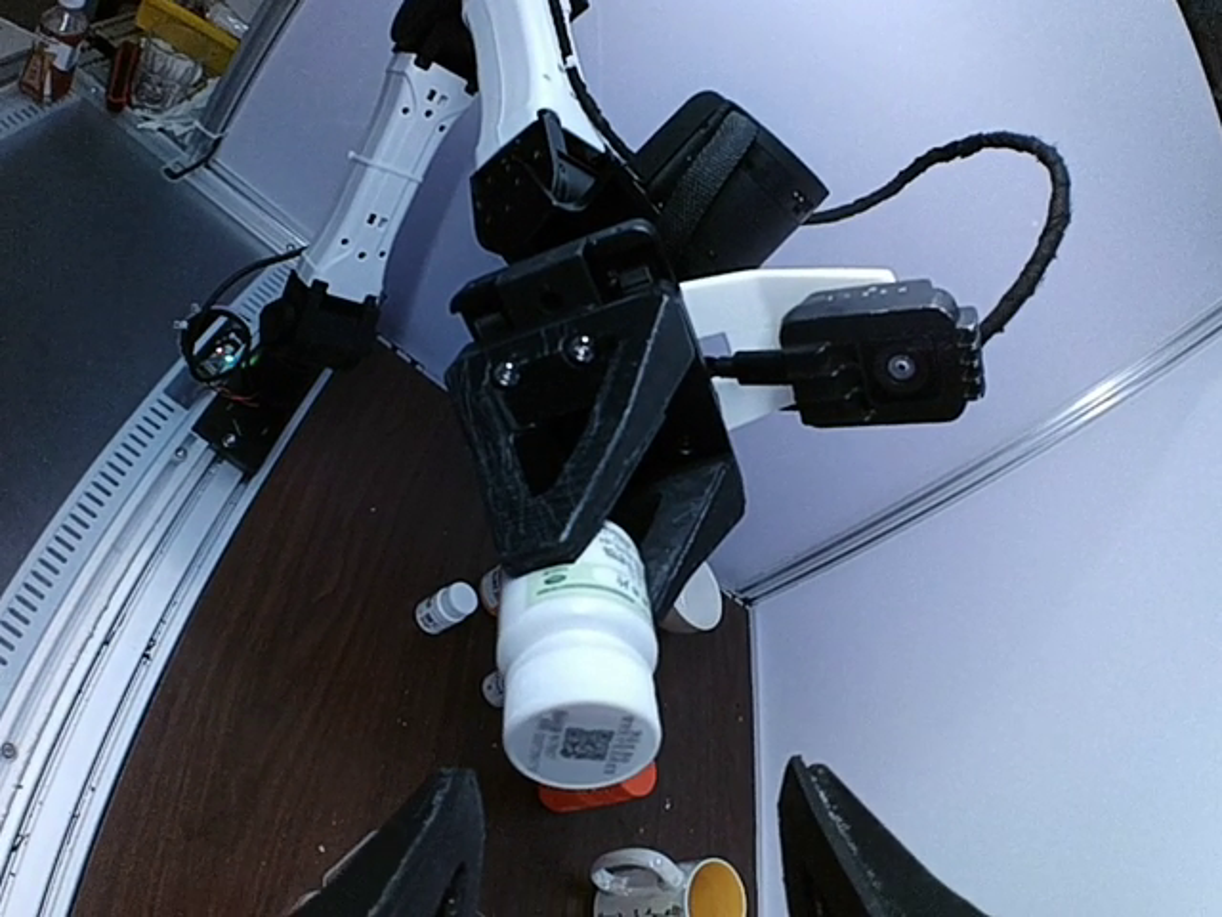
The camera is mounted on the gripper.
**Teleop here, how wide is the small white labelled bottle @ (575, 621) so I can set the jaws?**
2.7 centimeters wide.

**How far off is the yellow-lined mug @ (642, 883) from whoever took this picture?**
49.2 centimeters from the camera.

